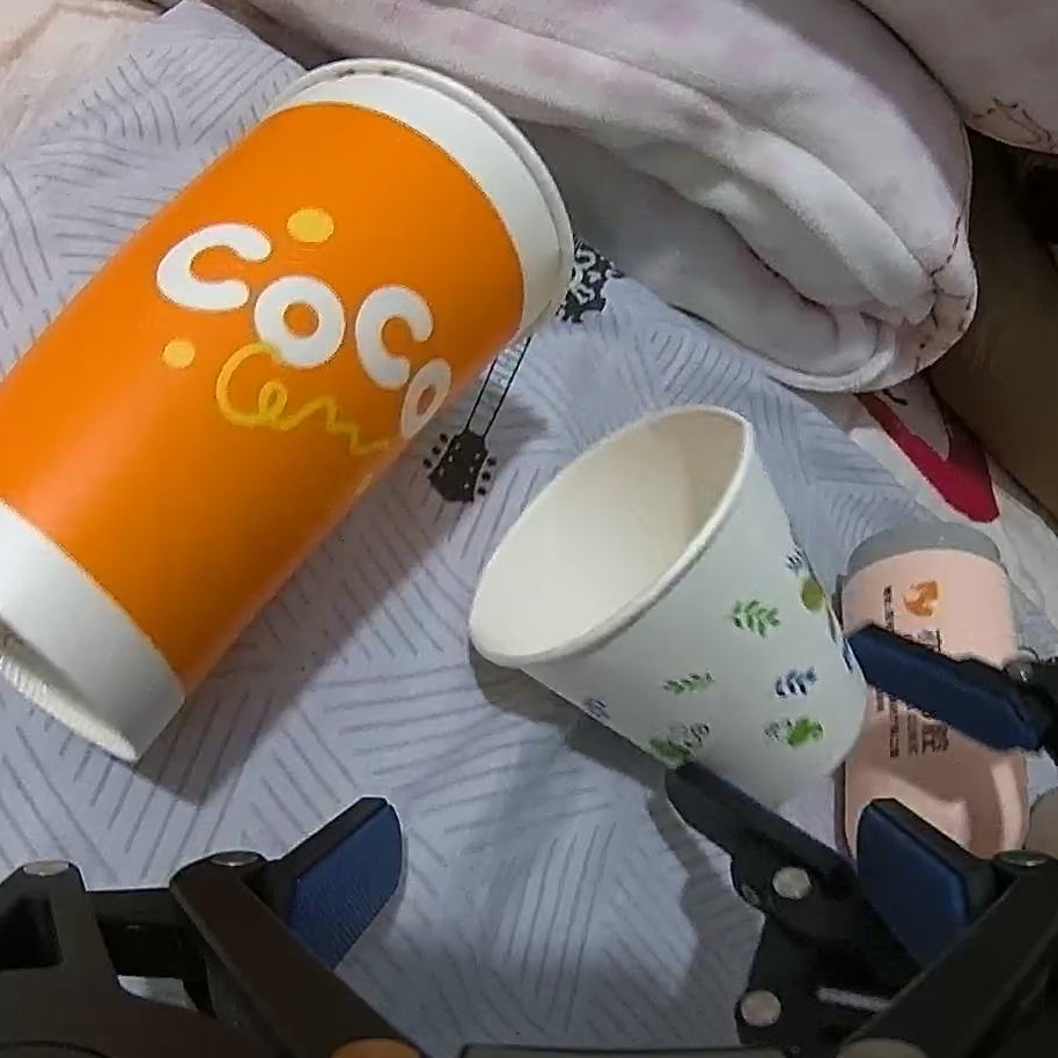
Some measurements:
[request] I need the width of the white paper cup at [654, 588]. Measure in meters. Digits only.
[reply] 0.062
[request] Estimate the physical length of the white paper cup at [654, 588] from the picture. Measure in meters. Digits only.
[reply] 0.091
[request] Tell me the distance from the viewpoint to the white paper cup at [654, 588]. Measure in meters. Digits only.
[reply] 0.157
[request] Depth reading at the pink bottle, in meters? Digits only.
[reply] 0.265
